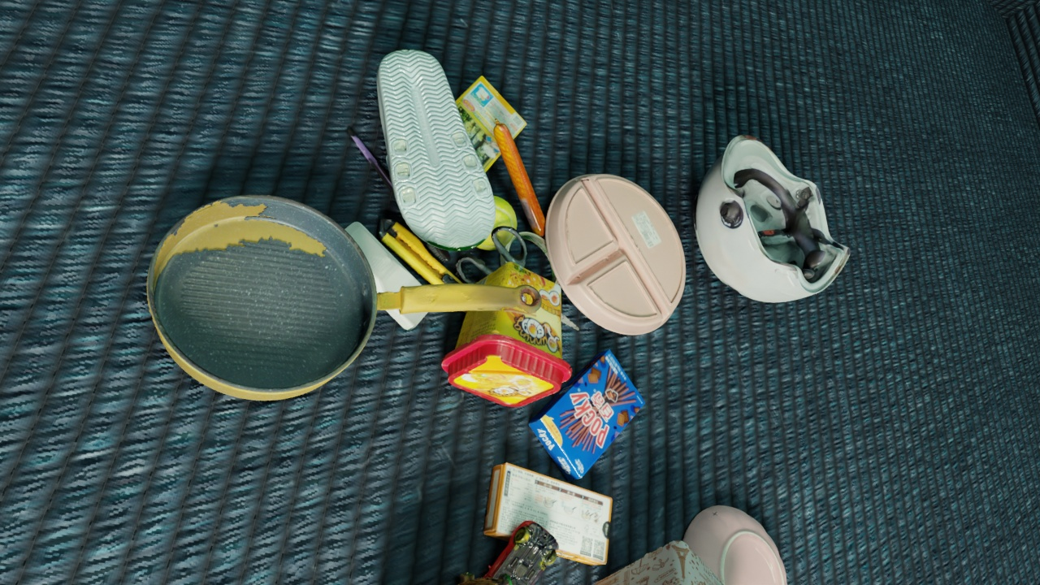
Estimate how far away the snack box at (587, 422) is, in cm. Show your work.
Opposite edges: (549, 455), (629, 378)
Physical size across the line of sight ≈ 13.4 cm
Size in pixels = √((629 - 549)² + (455 - 378)²) = 111 px
Focal length ≈ 750 px
Depth = focal length × physical size / size in pixels = 750 × 13.4 / 111 = 90.5 cm
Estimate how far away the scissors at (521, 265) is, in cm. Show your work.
Opposite edges: (457, 272), (579, 328)
Physical size across the line of sight ≈ 15.9 cm
Size in pixels = √((579 - 457)² + (328 - 272)²) = 134 px
Depth = focal length × physical size / size in pixels = 750 × 15.9 / 134 = 89.0 cm
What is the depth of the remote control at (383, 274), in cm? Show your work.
Opposite edges: (359, 222), (413, 329)
Physical size across the line of sight ≈ 12.7 cm
Size in pixels = √((413 - 359)² + (329 - 222)²) = 120 px
Depth = focal length × physical size / size in pixels = 750 × 12.7 / 120 = 79.4 cm
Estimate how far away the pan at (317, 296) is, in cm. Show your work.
Opposite edges: (217, 201), (533, 314)
Physical size across the line of sight ≈ 31.6 cm
Size in pixels = √((533 - 217)² + (314 - 201)²) = 336 px
Depth = focal length × physical size / size in pixels = 750 × 31.6 / 336 = 70.5 cm
